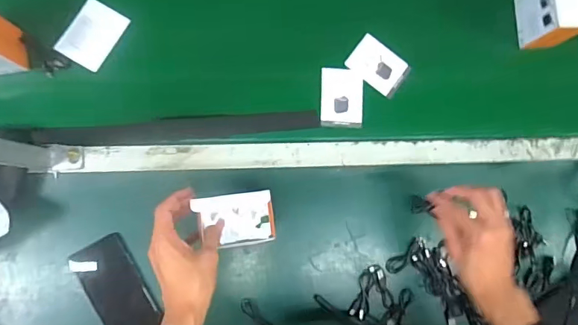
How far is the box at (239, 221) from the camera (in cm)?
59.0
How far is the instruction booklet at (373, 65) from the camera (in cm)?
78.6
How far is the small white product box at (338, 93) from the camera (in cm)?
76.5
